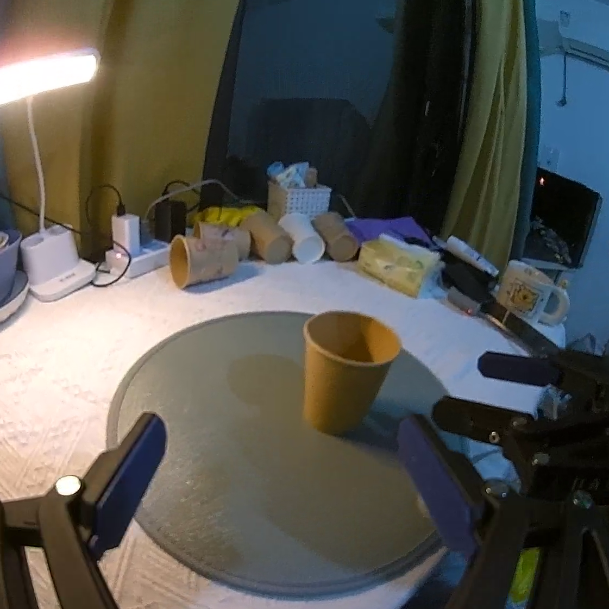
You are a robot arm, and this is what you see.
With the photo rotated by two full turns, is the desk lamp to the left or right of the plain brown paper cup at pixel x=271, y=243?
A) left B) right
A)

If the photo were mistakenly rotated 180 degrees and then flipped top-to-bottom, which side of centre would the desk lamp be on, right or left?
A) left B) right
B)

